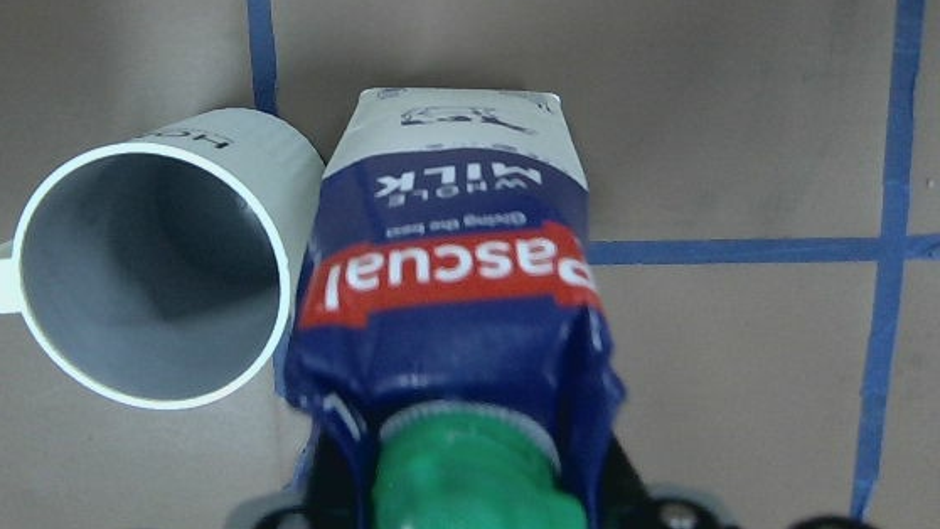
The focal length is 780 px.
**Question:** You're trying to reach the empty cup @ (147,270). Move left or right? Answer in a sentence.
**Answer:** The empty cup @ (147,270) is positioned to the gripper's left.

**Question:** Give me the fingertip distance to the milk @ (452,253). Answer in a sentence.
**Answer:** The milk @ (452,253) is located 4.5cm from the end effector's fingertips.

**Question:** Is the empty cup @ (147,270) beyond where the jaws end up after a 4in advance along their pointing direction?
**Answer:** Yes.

